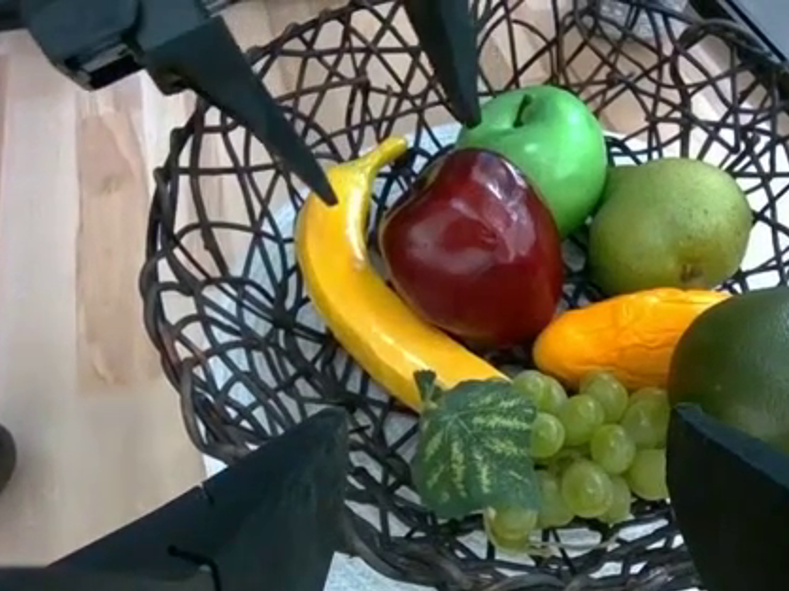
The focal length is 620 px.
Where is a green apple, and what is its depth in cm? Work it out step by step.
Position in the image: (548, 131)
Edge pixels: (490, 98), (601, 194)
Size in pixels = sqrt((601 - 490)^2 + (194 - 98)^2) = 147 px
Physical size ≈ 7.6 cm
Depth = focal length * physical size / size in pixels = 620 * 7.6 / 147 = 32.1 cm
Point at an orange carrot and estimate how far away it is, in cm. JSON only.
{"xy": [627, 340], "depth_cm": 26.3}
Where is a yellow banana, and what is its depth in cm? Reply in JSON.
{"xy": [357, 304], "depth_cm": 27.9}
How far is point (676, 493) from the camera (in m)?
0.100
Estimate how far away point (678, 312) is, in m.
0.263
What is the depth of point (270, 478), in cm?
7.7
